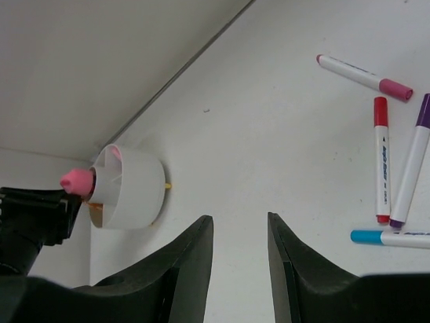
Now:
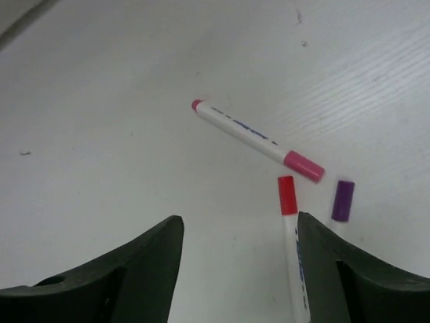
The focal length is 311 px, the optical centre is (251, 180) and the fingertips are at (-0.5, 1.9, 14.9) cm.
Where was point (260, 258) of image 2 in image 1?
[354, 165]
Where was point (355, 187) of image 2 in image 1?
out of view
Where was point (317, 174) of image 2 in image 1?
[406, 94]
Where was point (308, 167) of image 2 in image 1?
[399, 90]
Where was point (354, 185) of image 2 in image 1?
out of view
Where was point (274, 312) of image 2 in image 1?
[360, 210]
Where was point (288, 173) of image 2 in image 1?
[382, 95]
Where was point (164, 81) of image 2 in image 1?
[299, 46]
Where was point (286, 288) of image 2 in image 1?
[373, 188]
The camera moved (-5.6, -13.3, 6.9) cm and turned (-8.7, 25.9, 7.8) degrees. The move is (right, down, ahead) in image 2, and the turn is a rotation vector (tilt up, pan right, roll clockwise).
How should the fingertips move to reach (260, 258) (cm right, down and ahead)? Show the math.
Same point in image 1: (354, 165)
Lens distortion: small
With the camera's turn undone = (354, 165) rotated by (8.7, -25.9, -7.8) degrees = (204, 114)
Shift in y = 114 - 258 = -144 px
Pixels from centre = 114 - 180 = -66 px
Depth = (focal length · move down - pixels from centre · move ahead) / shift = (311 · (-13.3) - (-66) · 6.9) / (-144) = (-4136.3 - (-455.4)) / (-144) = -3680.9 / (-144) = 25.6 cm
Right of the camera = (x - centre x) · depth / focal length = (260 - 251) · 25.6 / 311 = 0.7 cm
Down from the camera = (y - centre y) · depth / focal length = (258 - 180) · 25.6 / 311 = 6.4 cm
Offset = (right, down, depth) - fingertips = (0.7, 6.4, 25.6) - (-0.5, 1.9, 14.9) = (1.2, 4.5, 10.7) cm
Is that point where the fingertips would close? no
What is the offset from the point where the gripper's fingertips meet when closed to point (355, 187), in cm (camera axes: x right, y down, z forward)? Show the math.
Same point in image 1: out of view, so can't triangulate
Estimated depth ≈ 22.9 cm
Right of the camera = (x - centre x) · depth / focal length = (355 - 251) · 22.9 / 311 = 7.7 cm
Down from the camera = (y - centre y) · depth / focal length = (187 - 180) · 22.9 / 311 = 0.5 cm
Offset = (right, down, depth) - fingertips = (7.7, 0.5, 22.9) - (-0.5, 1.9, 14.9) = (8.2, -1.4, 8.0) cm
Is that point where the fingertips would close? no
